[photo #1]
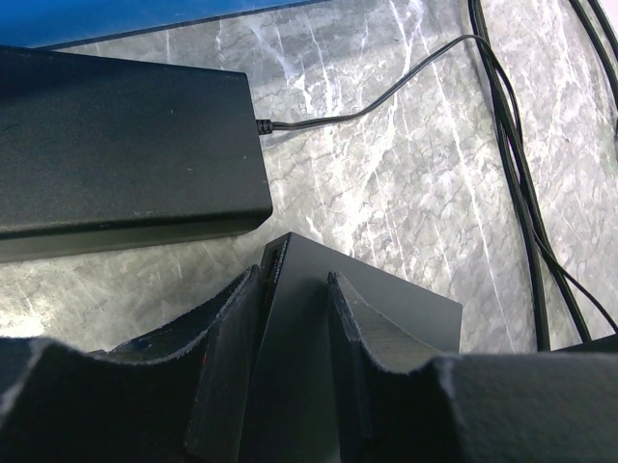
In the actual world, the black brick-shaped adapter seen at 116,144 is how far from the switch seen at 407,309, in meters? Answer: 0.130 m
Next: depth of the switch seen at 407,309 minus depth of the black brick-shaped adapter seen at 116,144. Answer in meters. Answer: 0.052 m
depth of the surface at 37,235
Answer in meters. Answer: 0.102 m
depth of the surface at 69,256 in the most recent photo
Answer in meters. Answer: 0.131 m
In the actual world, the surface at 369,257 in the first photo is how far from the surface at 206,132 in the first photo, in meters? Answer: 0.106 m
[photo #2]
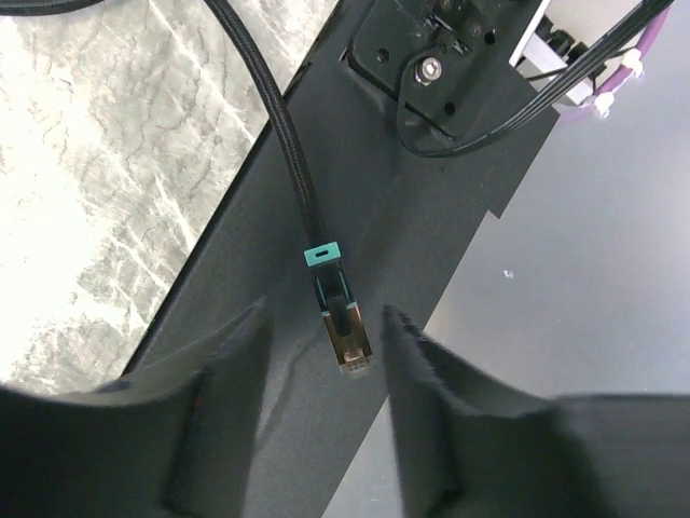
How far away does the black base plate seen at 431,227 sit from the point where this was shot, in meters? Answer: 0.211 m
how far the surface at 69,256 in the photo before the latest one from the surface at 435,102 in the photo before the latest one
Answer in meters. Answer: 0.233 m
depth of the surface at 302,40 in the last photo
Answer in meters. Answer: 0.185 m
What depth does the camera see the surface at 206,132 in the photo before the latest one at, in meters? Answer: 0.130 m
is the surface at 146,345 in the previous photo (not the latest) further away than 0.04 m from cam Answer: yes
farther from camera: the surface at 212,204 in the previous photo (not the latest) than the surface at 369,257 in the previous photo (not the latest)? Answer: no
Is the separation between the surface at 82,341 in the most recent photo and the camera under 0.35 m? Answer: yes
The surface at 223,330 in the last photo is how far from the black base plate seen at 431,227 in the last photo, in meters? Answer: 0.130 m
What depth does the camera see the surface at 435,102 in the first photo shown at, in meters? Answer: 0.256 m
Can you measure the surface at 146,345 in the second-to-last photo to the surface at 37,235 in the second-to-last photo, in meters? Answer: 0.054 m
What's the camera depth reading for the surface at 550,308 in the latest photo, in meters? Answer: 0.240 m
